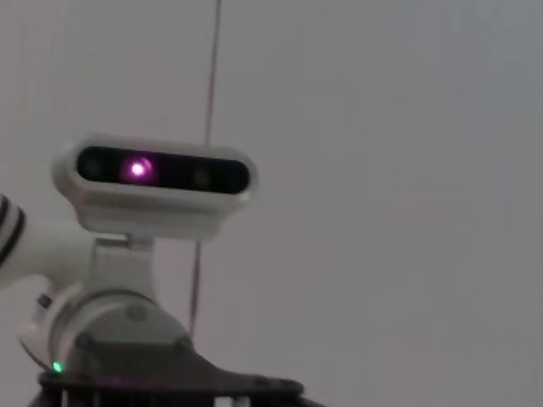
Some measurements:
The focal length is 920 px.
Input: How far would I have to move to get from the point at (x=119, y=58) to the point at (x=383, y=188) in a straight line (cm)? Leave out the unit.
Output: 24
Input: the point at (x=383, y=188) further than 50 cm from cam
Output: Yes
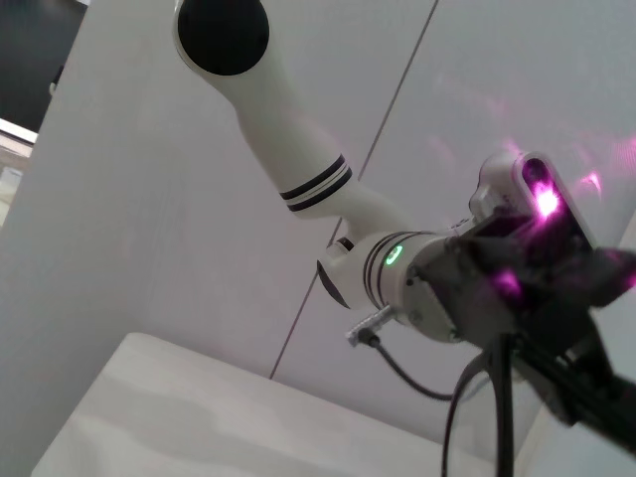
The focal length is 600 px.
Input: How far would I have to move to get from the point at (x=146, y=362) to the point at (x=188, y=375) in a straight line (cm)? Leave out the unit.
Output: 4
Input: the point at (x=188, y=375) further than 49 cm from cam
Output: Yes
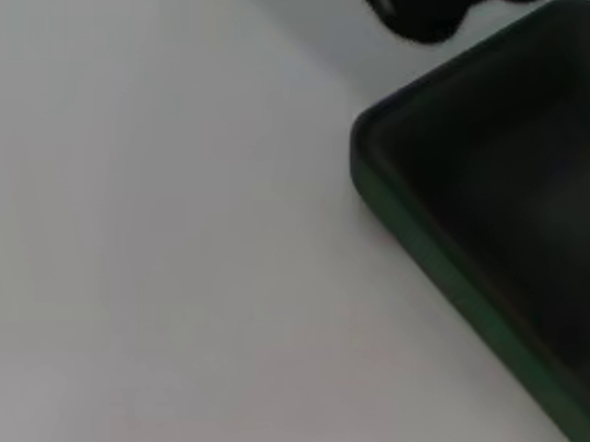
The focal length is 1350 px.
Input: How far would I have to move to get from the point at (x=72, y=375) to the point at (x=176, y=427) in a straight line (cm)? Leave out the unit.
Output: 2
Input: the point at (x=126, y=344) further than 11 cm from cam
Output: Yes
